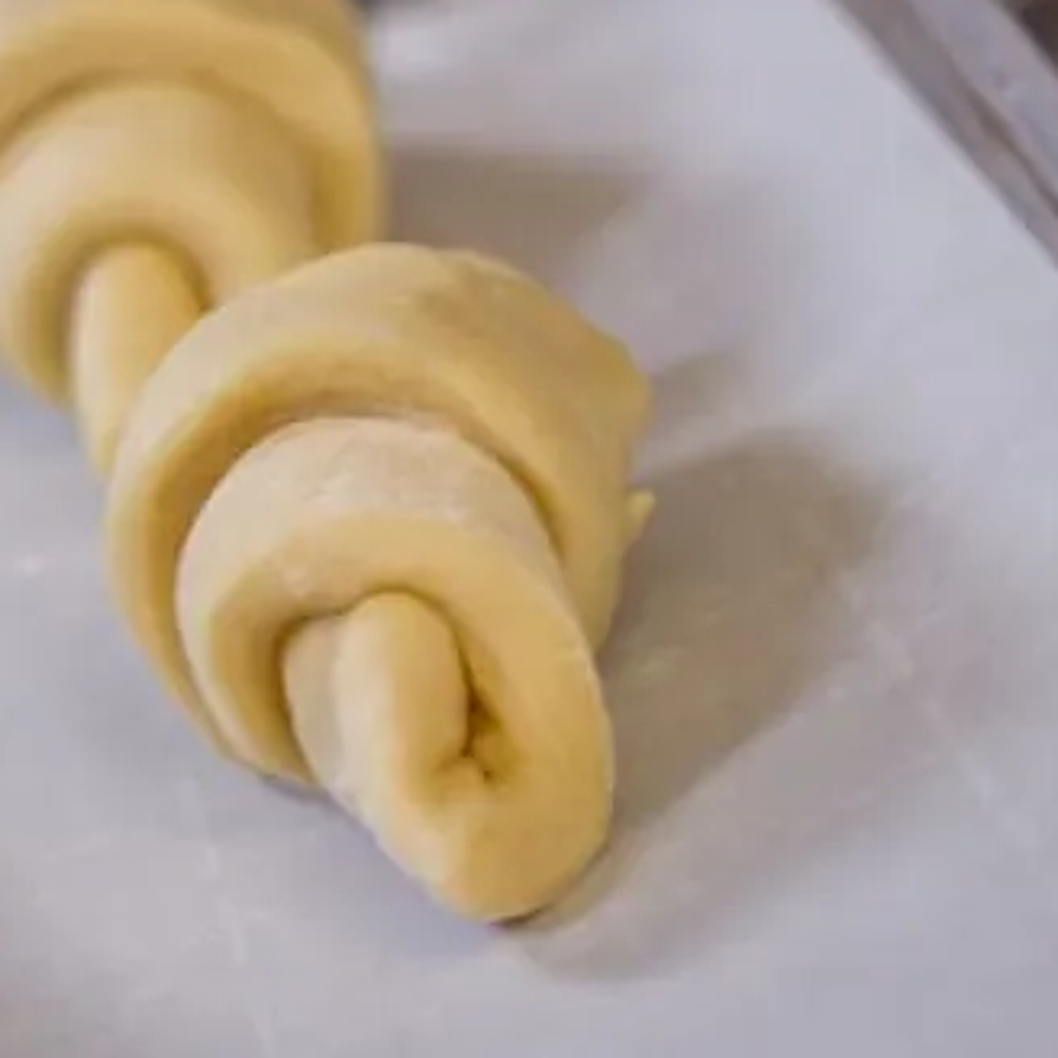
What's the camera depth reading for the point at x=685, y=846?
14.1 inches
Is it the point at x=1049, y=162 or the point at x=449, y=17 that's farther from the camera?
The point at x=449, y=17
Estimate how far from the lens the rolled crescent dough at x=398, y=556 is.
13.7 inches
